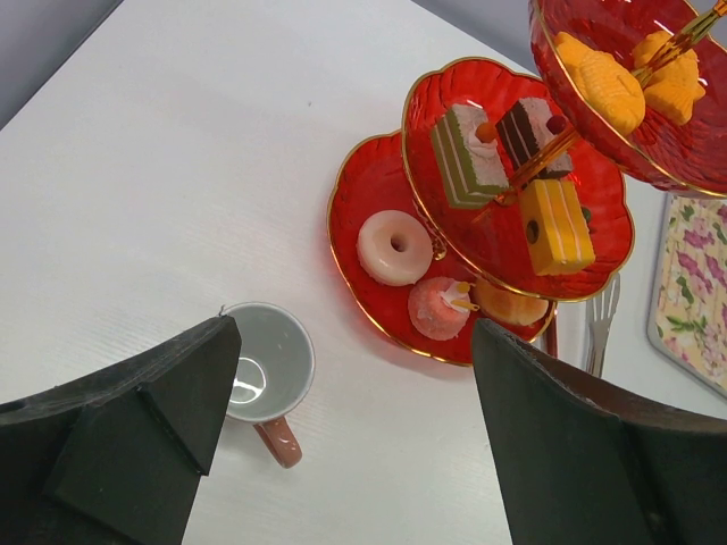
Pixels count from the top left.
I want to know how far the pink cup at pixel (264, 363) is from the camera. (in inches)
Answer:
about 12in
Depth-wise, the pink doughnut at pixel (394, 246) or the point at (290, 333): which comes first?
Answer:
the point at (290, 333)
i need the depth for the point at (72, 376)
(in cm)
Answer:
about 29cm
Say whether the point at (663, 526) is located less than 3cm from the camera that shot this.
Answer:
no
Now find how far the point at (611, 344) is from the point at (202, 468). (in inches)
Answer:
about 19in
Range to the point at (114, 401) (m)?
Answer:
about 0.08m
